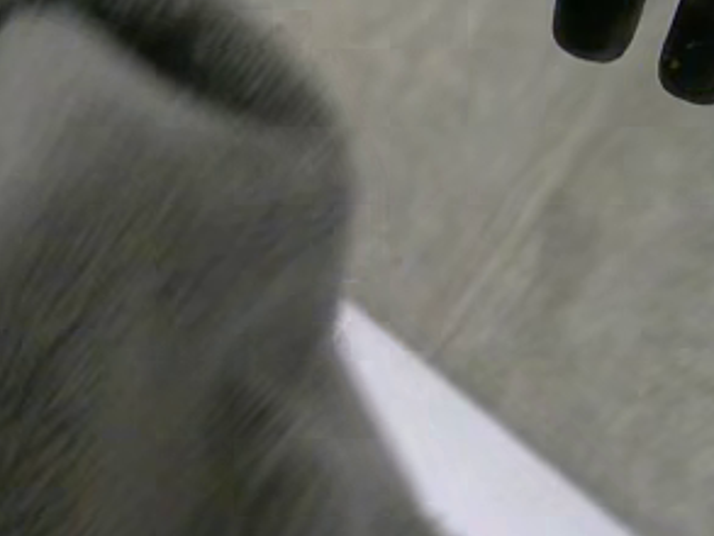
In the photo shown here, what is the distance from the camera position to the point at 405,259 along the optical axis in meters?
0.57

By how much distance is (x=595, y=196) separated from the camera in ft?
1.72

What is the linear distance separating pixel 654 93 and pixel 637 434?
0.582ft

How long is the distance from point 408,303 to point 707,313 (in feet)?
0.55

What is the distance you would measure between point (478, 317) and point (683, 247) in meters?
0.12

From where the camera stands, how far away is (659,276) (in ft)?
1.65

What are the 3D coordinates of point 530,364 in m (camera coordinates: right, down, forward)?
(0.094, 0.053, 0.532)

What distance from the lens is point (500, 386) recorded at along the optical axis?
538 millimetres

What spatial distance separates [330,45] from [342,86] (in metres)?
0.03

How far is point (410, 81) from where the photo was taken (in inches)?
22.99

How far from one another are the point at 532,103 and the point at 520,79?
16 mm

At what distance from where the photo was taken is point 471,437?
0.49 meters

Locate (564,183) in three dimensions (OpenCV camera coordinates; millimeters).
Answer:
(112, -45, 532)

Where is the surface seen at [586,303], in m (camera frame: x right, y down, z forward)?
(0.122, 0.019, 0.520)

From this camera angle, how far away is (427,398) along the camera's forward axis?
50.3cm

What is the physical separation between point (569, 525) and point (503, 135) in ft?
0.72

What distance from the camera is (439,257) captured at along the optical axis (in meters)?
0.56

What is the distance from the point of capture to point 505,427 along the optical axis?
1.749ft
